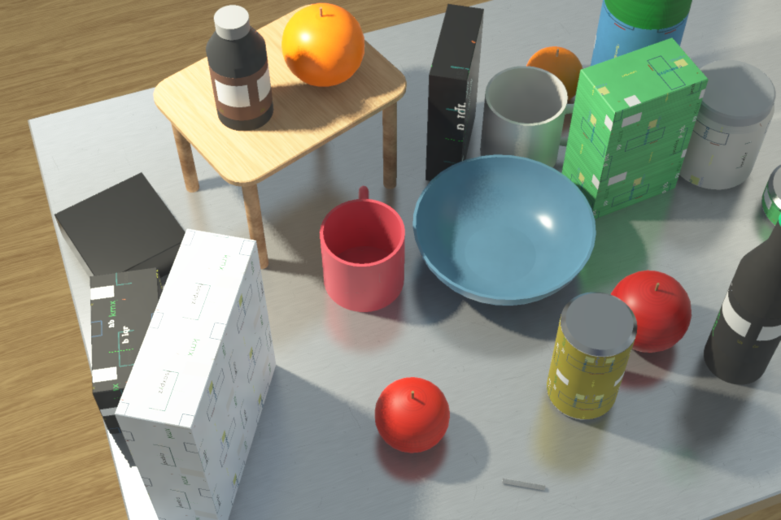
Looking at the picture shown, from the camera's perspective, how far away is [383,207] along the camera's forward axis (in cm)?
113.4

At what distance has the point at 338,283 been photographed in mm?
1126

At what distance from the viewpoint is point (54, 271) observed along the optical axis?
6.844 feet

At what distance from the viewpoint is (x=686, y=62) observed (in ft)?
3.68

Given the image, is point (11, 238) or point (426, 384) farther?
point (11, 238)

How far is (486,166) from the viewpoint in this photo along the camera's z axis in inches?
47.52

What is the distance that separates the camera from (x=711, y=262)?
3.897 feet

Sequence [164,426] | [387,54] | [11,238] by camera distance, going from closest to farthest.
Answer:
[164,426], [387,54], [11,238]

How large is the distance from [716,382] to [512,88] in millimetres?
378

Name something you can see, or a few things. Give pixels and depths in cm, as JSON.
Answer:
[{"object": "mug", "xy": [363, 243], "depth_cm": 119.2}]

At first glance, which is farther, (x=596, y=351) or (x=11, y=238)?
(x=11, y=238)

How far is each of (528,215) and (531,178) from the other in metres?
0.04

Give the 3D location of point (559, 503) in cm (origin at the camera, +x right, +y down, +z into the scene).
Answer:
(15.0, 21.6, 103.5)

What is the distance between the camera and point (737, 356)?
1068 millimetres

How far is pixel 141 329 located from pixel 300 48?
0.30m

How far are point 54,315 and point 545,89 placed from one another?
44.30 inches

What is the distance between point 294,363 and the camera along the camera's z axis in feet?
3.67

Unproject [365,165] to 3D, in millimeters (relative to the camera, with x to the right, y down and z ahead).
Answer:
(-27, -103, 1264)
